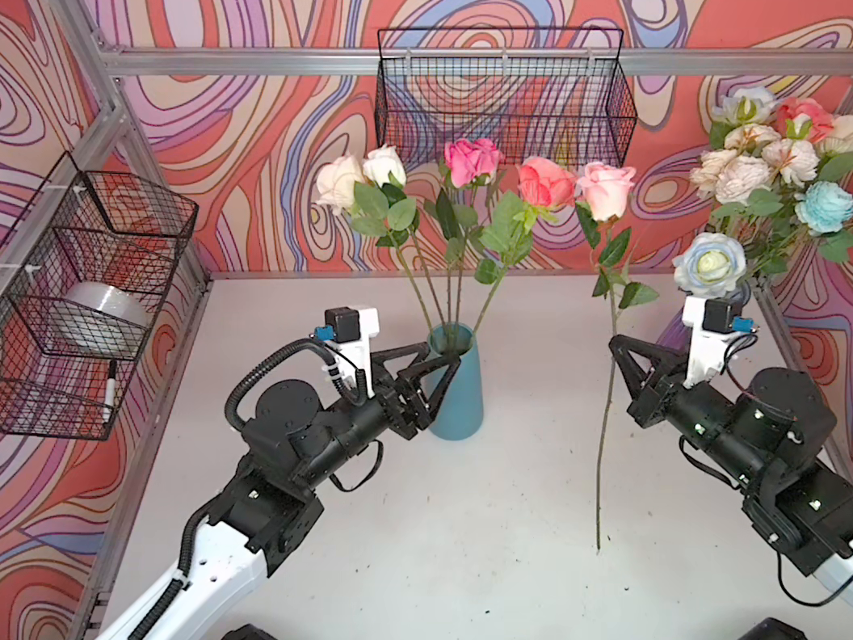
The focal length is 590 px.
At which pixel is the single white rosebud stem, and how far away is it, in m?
(389, 208), 0.761 m
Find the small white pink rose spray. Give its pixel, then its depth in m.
(367, 188), 0.752 m
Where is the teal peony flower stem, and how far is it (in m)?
(826, 208), 0.796 m
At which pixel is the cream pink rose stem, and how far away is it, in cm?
(835, 146), 83.3 cm
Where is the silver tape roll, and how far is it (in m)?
(119, 321), 0.716 m
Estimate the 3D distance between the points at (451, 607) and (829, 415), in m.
0.56
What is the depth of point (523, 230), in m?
0.73
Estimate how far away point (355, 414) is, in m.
0.60
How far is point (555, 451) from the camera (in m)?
1.00
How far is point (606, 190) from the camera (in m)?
0.59
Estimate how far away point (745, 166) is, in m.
0.81
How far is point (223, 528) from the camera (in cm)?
52.4
